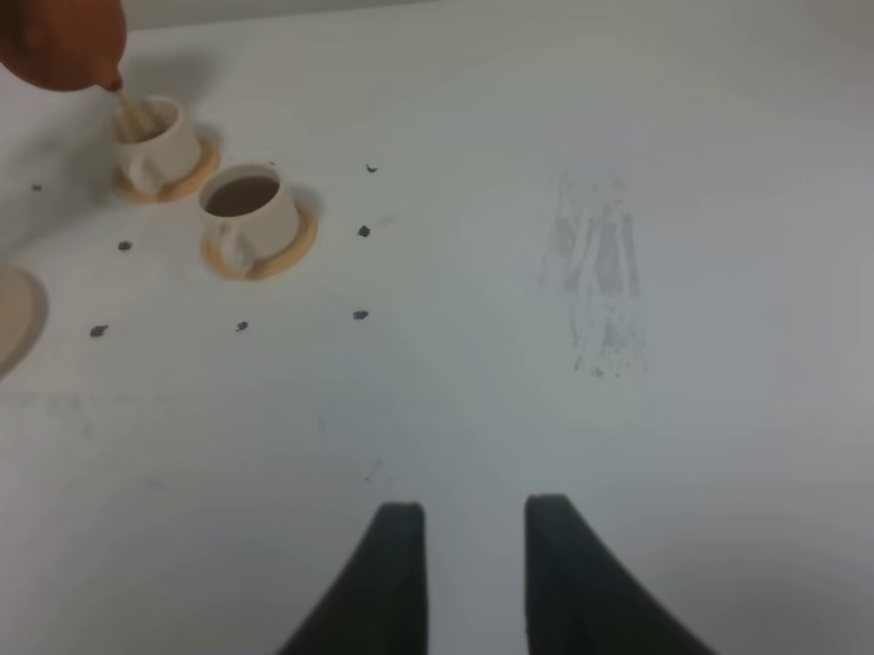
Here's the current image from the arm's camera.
the brown teapot above/below tool axis (wrist cam)	4.6 centimeters up
side offset the brown teapot	20.8 centimeters to the left
fingertips → the handle at (238, 255)	40.6 centimeters
